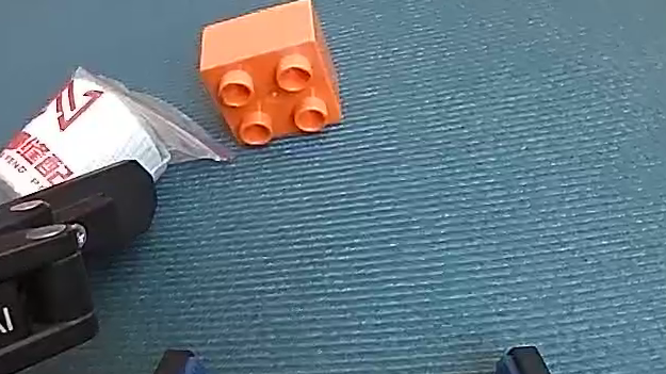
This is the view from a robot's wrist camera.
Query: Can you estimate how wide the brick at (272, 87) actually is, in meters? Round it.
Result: 0.03 m
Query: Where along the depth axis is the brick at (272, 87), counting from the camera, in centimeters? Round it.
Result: 17 cm
